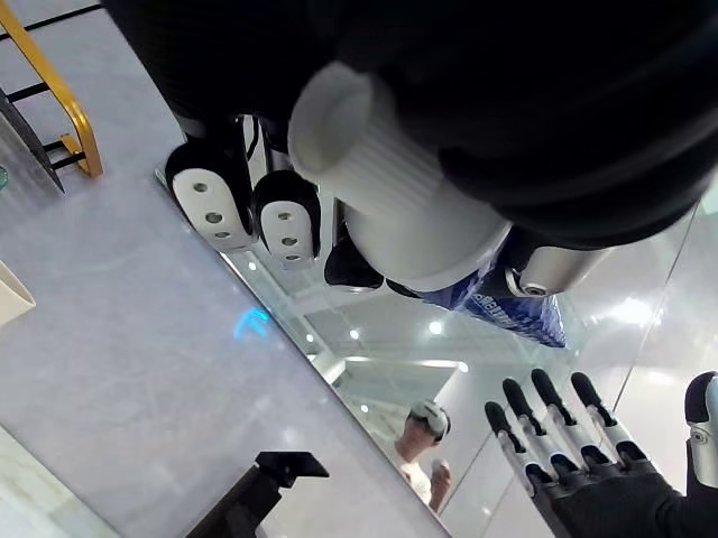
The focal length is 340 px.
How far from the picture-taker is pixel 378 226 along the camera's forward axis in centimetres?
8.7

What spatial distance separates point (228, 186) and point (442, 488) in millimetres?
591

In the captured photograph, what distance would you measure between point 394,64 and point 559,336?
17.9 cm

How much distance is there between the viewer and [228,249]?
0.123 m

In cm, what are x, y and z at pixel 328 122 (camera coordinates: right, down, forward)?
(-0.7, -2.9, 6.3)

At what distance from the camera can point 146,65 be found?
0.062m

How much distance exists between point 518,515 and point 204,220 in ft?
2.179

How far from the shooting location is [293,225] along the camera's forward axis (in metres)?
0.108

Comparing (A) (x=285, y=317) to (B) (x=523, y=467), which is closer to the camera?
(B) (x=523, y=467)

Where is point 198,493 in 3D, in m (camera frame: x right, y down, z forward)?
(-0.195, 0.245, 0.389)

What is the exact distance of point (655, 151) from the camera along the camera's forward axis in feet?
0.152

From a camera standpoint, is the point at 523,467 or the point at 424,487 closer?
the point at 523,467

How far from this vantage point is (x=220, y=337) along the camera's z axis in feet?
1.405

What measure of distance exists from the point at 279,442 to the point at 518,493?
42.1 cm

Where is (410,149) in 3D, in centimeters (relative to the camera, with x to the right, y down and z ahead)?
(0.8, -2.4, 6.3)

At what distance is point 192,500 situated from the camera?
0.384m

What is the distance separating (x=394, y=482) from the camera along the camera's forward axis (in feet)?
1.640

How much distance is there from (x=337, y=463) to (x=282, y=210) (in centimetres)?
45.6

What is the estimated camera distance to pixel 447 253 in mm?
89

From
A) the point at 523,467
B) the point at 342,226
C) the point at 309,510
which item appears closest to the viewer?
the point at 342,226

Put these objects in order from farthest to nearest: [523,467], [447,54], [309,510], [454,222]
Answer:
[309,510] > [523,467] > [454,222] > [447,54]

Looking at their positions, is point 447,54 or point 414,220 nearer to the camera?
point 447,54

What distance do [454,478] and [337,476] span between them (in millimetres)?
209
